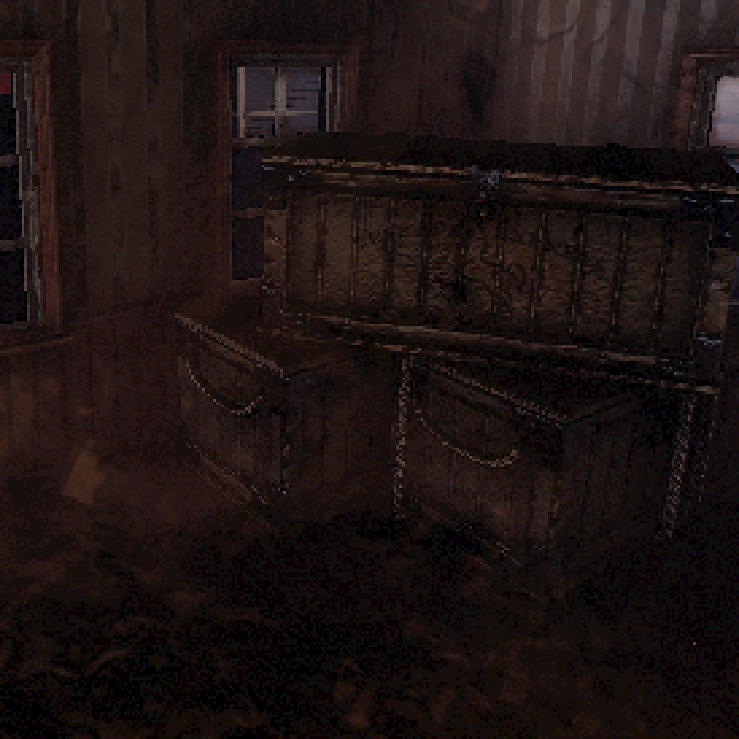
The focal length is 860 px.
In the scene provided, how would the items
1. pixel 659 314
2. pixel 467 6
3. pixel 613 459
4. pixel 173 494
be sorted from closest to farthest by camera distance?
pixel 659 314, pixel 613 459, pixel 173 494, pixel 467 6

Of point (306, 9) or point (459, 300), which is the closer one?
point (459, 300)

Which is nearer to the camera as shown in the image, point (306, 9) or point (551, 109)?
point (306, 9)

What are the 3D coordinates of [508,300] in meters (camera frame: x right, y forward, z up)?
(0.59, 3.95, 0.33)

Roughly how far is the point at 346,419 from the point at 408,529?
2.03 feet

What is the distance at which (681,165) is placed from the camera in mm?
3897

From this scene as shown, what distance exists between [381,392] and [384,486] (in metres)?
0.54

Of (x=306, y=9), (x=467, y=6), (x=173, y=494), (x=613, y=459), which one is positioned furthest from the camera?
(x=467, y=6)

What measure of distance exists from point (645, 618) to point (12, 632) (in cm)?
263

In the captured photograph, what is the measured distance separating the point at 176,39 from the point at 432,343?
6.94 ft

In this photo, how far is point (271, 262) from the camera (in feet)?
13.4

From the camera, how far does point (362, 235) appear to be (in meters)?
3.98

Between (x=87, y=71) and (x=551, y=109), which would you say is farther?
(x=551, y=109)

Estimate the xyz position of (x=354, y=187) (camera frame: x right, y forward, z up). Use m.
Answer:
(-0.08, 3.88, 0.84)

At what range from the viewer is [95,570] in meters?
3.89

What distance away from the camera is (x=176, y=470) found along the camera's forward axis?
4.77 meters

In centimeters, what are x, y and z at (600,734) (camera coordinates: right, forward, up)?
(77, 333, -125)

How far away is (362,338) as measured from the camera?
13.6 ft

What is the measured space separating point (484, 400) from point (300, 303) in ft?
3.17

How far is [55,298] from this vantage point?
427 cm

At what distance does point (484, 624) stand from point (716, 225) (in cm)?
188

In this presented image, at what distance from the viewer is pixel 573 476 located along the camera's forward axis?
153 inches

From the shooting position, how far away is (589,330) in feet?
12.9
